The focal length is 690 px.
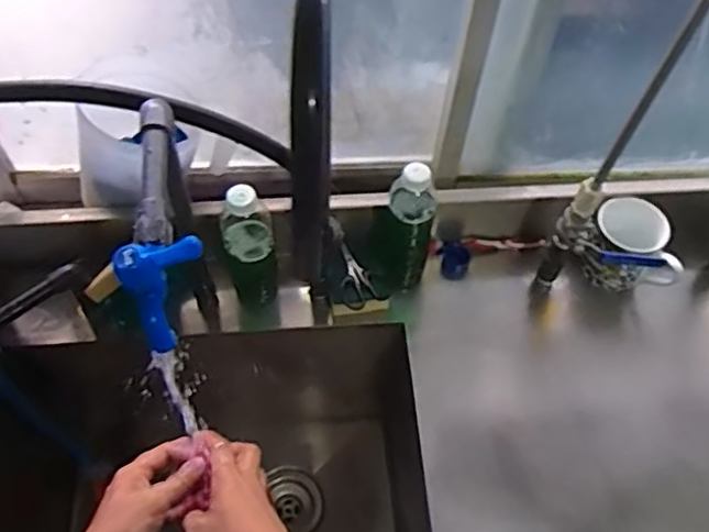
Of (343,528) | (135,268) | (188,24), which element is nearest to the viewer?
(135,268)

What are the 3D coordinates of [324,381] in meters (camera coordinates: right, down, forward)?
(-0.051, 0.198, 1.184)

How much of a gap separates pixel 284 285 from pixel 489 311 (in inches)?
11.08

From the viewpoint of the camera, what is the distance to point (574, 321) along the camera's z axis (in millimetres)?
929

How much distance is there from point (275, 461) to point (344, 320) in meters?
0.353

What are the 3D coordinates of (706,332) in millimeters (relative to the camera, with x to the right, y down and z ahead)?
(466, 88, 920)

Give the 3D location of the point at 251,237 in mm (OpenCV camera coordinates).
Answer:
(-123, -33, 825)

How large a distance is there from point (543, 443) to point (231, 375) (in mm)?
510

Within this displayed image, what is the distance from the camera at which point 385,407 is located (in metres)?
1.185

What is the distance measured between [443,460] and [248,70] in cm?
52.5

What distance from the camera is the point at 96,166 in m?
0.817

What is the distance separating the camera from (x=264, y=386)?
115.0 cm

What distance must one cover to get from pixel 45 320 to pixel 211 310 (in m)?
0.212

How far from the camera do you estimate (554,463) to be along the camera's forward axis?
0.827 m

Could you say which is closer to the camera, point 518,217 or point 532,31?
point 532,31

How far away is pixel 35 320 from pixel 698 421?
83.5cm

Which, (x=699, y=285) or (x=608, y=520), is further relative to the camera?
(x=699, y=285)

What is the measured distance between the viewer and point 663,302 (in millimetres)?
991

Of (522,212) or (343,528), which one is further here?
(343,528)

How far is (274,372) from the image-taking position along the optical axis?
116.8 cm

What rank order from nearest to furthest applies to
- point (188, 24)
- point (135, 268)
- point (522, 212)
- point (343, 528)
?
point (135, 268), point (188, 24), point (522, 212), point (343, 528)

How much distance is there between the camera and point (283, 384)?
3.826 feet

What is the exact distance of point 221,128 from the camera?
2.473 feet
